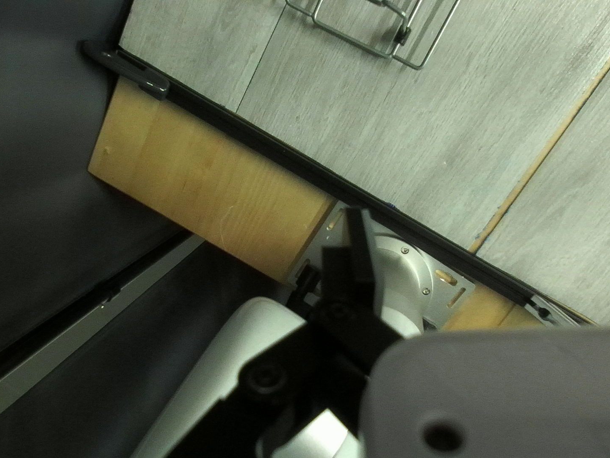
Input: Give the 3D distance separating the wooden board at (205,177) and the surface at (52,155).
Output: 16.7 centimeters
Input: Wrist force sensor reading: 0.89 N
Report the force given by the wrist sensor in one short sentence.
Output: The wrist force sensor reads 0.89 N.
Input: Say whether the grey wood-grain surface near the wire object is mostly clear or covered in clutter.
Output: mostly clear
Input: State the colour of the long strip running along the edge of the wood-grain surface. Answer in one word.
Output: black
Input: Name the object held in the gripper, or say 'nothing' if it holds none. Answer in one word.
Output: nothing
